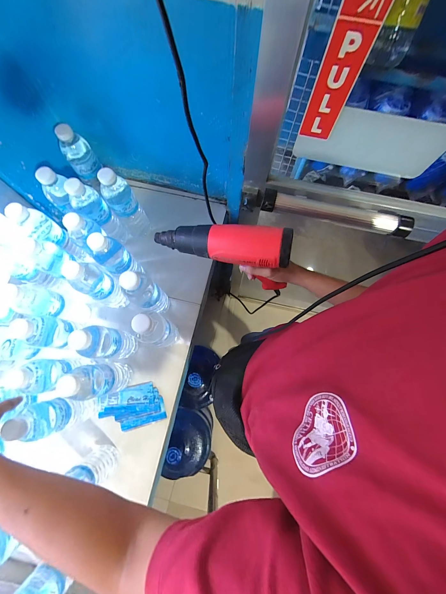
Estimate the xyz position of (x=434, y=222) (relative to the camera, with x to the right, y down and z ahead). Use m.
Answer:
(0.424, -0.149, 0.482)

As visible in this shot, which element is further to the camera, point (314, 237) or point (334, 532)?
point (314, 237)

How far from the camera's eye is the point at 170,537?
0.218m

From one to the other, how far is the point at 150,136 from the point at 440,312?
62.1 cm

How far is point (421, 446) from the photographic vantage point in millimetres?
153

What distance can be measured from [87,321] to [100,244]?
25.0 cm

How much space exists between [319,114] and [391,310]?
0.309 m

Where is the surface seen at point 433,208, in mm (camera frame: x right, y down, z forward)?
(405, -171, 464)

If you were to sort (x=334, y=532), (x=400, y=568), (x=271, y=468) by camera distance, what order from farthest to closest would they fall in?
1. (x=271, y=468)
2. (x=334, y=532)
3. (x=400, y=568)

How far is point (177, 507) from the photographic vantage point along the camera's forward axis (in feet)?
3.872

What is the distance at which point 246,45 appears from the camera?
316 millimetres

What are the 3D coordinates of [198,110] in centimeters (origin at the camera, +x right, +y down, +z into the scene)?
(-4.4, -34.4, 44.3)

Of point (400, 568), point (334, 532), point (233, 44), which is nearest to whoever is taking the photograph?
point (400, 568)

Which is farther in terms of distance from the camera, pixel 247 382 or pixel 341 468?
pixel 247 382

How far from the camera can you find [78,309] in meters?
0.597

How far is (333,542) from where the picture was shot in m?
0.153

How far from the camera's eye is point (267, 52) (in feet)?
1.106

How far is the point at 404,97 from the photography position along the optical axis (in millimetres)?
1024

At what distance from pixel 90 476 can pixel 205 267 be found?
0.481 m

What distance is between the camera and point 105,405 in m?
0.536

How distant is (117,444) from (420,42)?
64.61 inches

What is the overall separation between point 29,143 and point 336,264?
5.376 feet

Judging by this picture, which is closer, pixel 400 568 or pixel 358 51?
pixel 400 568
